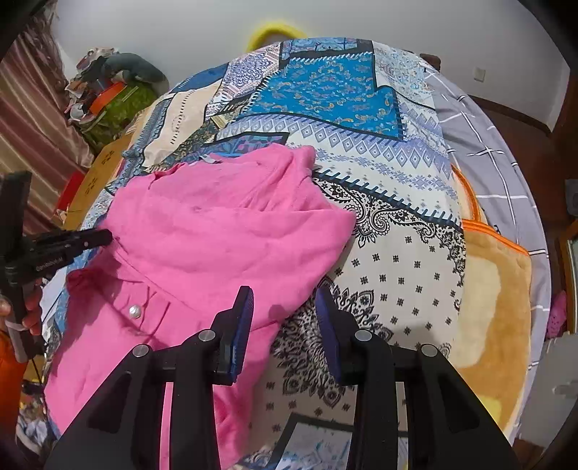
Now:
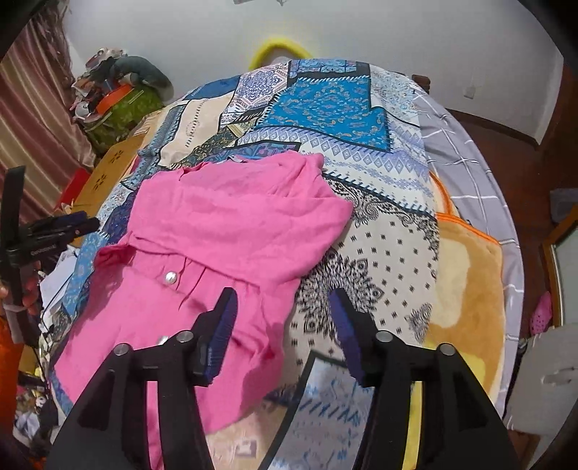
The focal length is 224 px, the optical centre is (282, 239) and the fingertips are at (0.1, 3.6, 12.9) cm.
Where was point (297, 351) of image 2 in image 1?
[274, 416]
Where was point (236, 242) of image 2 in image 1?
[203, 270]
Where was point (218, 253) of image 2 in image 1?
[185, 283]
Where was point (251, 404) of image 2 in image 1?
out of view
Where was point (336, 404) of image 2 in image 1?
[321, 467]
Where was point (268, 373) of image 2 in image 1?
[235, 442]
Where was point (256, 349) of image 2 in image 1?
[221, 414]
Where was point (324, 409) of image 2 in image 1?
out of view
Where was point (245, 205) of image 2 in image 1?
[211, 223]
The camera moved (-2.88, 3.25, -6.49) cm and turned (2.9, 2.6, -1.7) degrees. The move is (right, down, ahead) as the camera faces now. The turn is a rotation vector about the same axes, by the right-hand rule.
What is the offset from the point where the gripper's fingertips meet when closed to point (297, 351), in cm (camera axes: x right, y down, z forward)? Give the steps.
Same point in image 1: (274, 416)
Lens distortion: too large to triangulate
Depth ~ 18.1 cm
Right of the camera ~ 1.4 cm
Down from the camera ~ 10.0 cm
From the fingertips = (right, down, depth) - fingertips = (1.4, 10.0, 18.1) - (0.1, 3.6, 12.9) = (1.3, 6.4, 5.2) cm
Between the fingers? no
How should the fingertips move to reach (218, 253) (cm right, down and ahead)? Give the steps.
Same point in image 1: (185, 283)
Lens distortion: too large to triangulate
Depth ~ 23.6 cm
Right of the camera ~ -6.9 cm
Down from the camera ~ 1.5 cm
From the fingertips = (right, down, depth) - fingertips = (-6.9, 1.5, 23.6) - (0.1, 3.6, 12.9) = (-7.0, -2.1, 10.7) cm
Between the fingers? no
